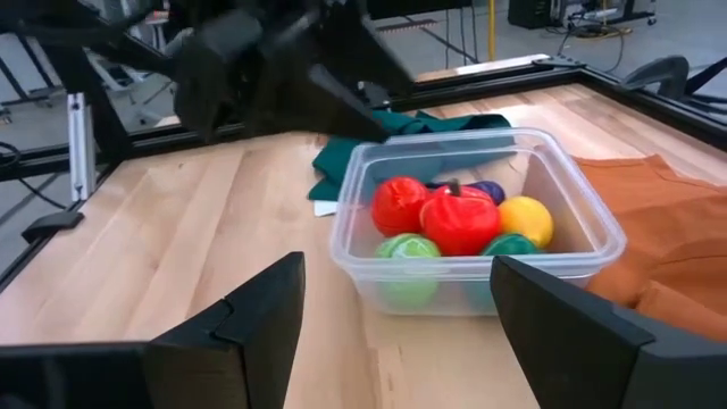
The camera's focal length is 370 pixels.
The round red toy tomato located at (460, 215) width, in centimeters? Return JSON.
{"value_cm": 5.3}

Please tell me whether the plastic container located at (586, 228) or the orange cloth located at (657, 289) is farther from the camera. Return JSON.
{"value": "plastic container"}

What's the camera's distance to the round red toy tomato located at (460, 215), in centimeters? Return JSON.
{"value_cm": 25.8}

Please estimate how far the orange cloth located at (657, 289) lies from the plastic container located at (586, 228). In centimeters, please. Return JSON.
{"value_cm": 6.2}

